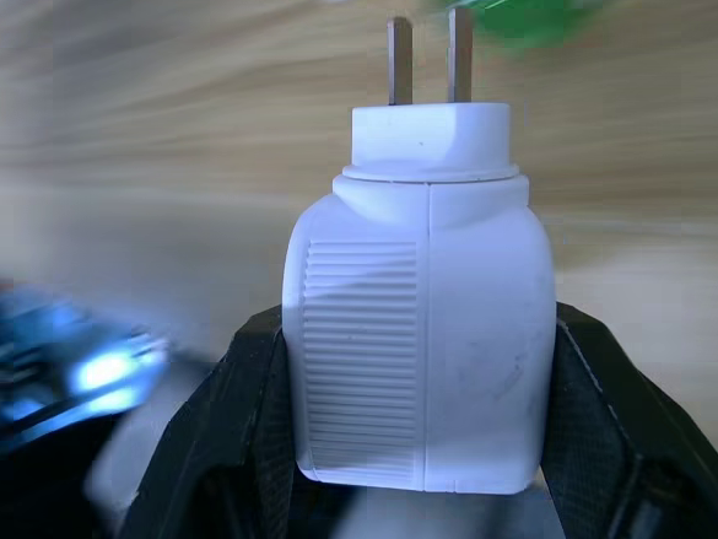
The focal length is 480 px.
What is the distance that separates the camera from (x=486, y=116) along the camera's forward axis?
0.245ft

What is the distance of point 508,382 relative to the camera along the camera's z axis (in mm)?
72

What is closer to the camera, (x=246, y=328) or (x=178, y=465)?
(x=178, y=465)

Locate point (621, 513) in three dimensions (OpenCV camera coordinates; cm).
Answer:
(3.4, 3.2, 6.1)

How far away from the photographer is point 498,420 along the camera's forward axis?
0.074 meters

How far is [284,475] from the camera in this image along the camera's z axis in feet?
0.254

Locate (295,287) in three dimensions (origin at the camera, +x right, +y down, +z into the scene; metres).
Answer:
(-0.010, 0.003, 0.077)

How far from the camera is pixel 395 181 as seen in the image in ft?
0.245

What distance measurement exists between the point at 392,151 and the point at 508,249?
24mm

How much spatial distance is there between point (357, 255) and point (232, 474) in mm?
34

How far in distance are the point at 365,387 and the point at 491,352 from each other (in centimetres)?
2.1

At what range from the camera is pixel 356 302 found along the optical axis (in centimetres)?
7.4

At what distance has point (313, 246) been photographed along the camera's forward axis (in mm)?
77

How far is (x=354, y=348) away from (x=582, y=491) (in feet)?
0.127

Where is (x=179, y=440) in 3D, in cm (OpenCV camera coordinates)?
(-2.4, 2.2, 6.4)

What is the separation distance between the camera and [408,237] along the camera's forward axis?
0.072 metres

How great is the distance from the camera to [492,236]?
0.240 ft
